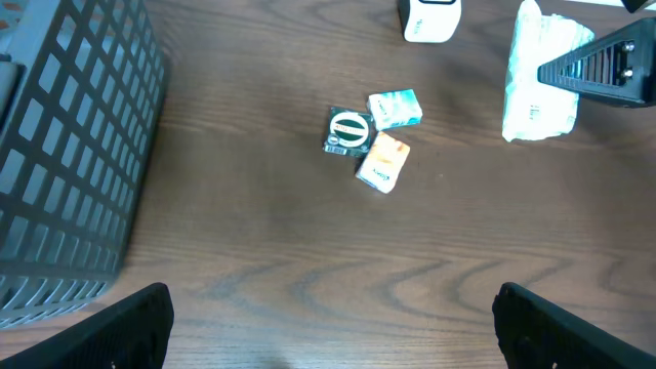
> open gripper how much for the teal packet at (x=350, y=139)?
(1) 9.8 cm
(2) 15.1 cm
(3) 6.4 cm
(3)
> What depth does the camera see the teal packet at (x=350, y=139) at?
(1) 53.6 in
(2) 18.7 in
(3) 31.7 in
(2)
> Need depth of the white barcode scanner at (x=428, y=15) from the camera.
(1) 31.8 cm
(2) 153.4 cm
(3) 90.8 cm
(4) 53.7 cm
(4)
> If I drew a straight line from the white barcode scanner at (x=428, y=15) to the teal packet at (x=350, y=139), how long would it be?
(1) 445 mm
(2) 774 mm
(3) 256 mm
(3)
